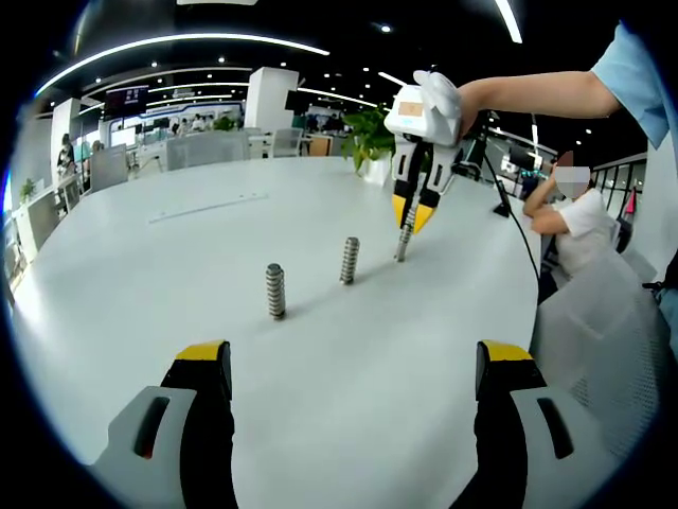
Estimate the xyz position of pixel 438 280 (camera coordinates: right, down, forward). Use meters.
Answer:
(0.125, 0.045, 0.292)

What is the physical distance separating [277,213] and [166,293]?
267 mm

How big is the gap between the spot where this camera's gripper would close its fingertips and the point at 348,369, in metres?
0.063

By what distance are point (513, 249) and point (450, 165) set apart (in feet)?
1.190

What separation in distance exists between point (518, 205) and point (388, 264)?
1.263m

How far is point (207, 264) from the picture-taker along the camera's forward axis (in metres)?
0.251

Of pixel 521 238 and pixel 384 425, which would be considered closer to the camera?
pixel 384 425

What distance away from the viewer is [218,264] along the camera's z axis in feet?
0.842

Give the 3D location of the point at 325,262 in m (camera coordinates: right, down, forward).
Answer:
(-0.029, 0.019, 0.296)

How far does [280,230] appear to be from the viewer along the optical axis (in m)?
0.359

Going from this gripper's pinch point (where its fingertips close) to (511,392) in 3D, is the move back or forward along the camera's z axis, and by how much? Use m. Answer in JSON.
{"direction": "back", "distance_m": 0.061}

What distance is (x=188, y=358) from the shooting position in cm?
7.0

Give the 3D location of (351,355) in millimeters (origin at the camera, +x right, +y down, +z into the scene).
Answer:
(3, 92, 176)

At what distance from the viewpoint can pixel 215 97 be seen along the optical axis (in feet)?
14.067

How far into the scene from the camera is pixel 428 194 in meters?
0.261

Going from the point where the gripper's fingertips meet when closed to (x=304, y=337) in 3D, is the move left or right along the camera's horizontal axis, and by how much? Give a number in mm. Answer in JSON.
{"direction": "left", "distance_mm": 42}

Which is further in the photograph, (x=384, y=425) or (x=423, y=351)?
(x=423, y=351)

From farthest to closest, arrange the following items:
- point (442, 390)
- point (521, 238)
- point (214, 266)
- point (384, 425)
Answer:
point (521, 238) > point (214, 266) > point (442, 390) > point (384, 425)

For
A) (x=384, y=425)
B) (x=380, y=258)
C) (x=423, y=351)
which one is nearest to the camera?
(x=384, y=425)

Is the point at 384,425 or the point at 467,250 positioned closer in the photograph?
the point at 384,425

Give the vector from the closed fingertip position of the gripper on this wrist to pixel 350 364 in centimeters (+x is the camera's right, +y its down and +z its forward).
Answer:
(-0.2, 3.8, 5.3)

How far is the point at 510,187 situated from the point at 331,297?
5.405 meters

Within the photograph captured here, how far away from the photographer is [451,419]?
123mm

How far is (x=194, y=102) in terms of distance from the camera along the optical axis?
13.147 ft

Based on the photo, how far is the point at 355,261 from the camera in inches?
9.95

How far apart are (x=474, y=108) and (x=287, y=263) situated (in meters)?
0.318

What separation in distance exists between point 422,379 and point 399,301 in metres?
0.100
